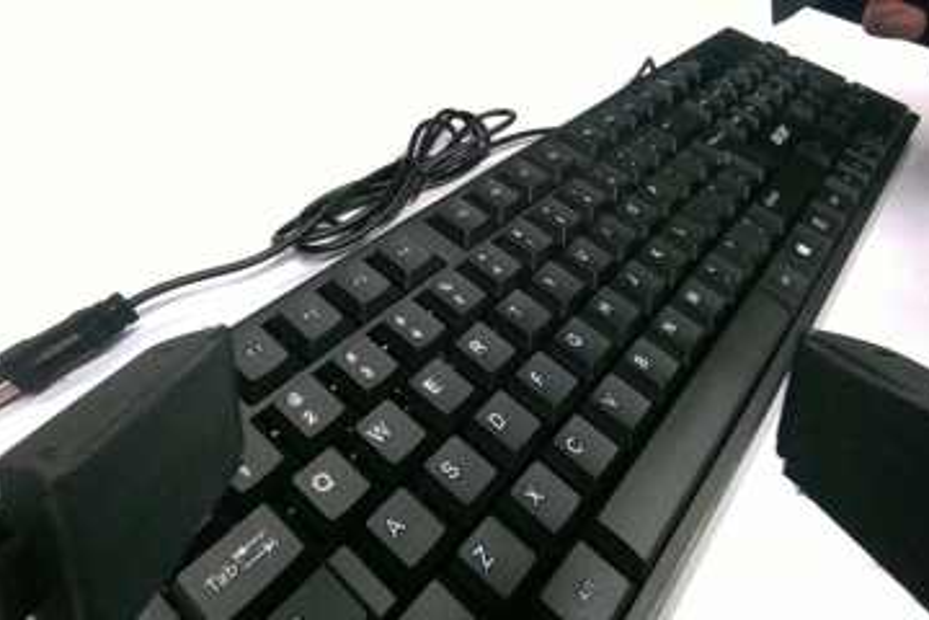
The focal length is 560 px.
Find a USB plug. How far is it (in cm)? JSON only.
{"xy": [55, 352], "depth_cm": 15.2}
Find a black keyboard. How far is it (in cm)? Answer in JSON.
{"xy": [509, 381], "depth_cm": 15.9}
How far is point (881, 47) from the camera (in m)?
0.42
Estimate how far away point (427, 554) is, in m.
0.12
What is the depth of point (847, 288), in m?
0.23
